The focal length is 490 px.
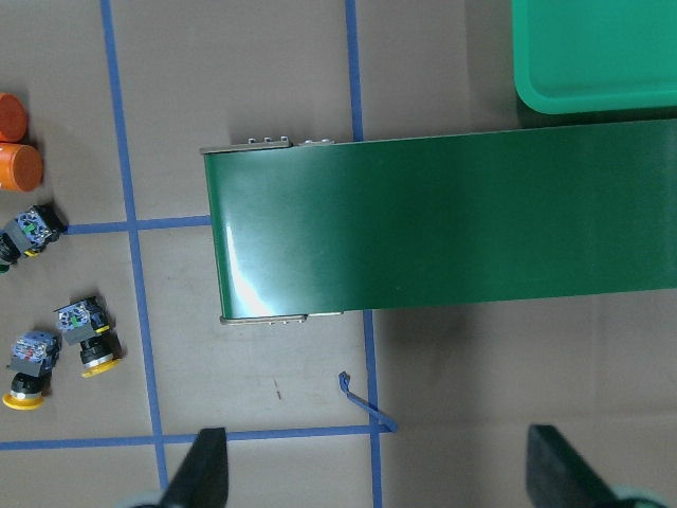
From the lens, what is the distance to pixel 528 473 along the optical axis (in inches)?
5.68

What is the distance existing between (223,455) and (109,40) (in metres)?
0.479

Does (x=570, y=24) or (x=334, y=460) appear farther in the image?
(x=334, y=460)

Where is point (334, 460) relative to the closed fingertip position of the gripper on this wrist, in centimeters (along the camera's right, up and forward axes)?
(-2.1, -17.2, 38.3)

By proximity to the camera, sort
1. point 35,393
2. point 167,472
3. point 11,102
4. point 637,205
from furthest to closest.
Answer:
point 167,472
point 35,393
point 11,102
point 637,205

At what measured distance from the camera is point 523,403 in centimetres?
53.2

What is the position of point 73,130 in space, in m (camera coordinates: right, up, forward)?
(-0.274, 0.125, 0.496)

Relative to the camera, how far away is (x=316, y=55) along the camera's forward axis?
0.484 meters

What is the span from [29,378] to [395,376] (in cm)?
38.5

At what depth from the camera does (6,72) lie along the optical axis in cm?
48.9

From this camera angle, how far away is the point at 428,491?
21.58 inches

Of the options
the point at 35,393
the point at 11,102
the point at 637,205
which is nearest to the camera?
the point at 637,205

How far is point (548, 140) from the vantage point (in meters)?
0.419

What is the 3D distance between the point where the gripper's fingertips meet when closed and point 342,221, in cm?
28.5

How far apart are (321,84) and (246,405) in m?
0.349

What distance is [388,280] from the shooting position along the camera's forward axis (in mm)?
438

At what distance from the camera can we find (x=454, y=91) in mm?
487

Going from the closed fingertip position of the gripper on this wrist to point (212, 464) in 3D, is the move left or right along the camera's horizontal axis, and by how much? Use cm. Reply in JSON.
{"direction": "left", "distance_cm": 4.6}

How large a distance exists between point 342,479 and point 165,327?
258 millimetres

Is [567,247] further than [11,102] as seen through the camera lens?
No

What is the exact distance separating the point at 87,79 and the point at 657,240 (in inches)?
22.10

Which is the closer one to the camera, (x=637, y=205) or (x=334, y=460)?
(x=637, y=205)

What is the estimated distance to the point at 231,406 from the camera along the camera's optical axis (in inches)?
21.12

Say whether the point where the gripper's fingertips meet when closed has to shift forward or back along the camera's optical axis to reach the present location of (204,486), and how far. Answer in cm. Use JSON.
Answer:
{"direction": "back", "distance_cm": 4.0}

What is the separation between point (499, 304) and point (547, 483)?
401mm

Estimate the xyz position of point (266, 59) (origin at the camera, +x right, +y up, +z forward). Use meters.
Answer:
(-0.076, 0.192, 0.485)

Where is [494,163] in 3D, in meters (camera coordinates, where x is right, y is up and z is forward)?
(0.131, 0.078, 0.422)
